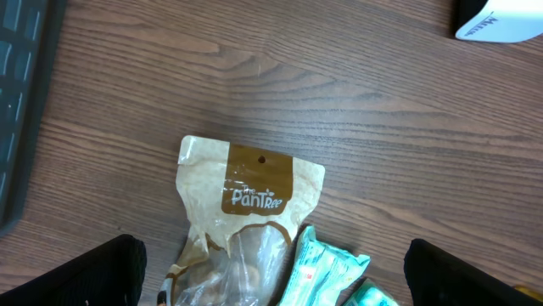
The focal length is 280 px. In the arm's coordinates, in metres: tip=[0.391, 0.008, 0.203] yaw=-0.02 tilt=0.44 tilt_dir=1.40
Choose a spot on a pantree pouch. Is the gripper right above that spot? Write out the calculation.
Pantree pouch: at (249, 188)
Spot straight below the gripper: (258, 187)
Offset right in the picture ≈ -0.008 m
Offset up in the picture ≈ 0.000 m
Picture right, in the arm's axes = (cos(yaw), sin(yaw)) = (cos(-0.02), sin(-0.02)) = (1.000, -0.020)
Picture up, in the arm's axes = (-sin(yaw), cos(yaw)) = (0.020, 1.000)
Move = offset right × picture right + offset up × picture up = -0.008 × (1.000, -0.020) + 0.000 × (0.020, 1.000) = (-0.008, 0.000) m
Goal = tip + move = (0.391, 0.008) + (-0.008, 0.000) = (0.383, 0.008) m
Distance to move = √((-0.008)² + 0.000²) = 0.008 m
Lined up (within 0.02 m)? 0.008 < 0.02, so yes
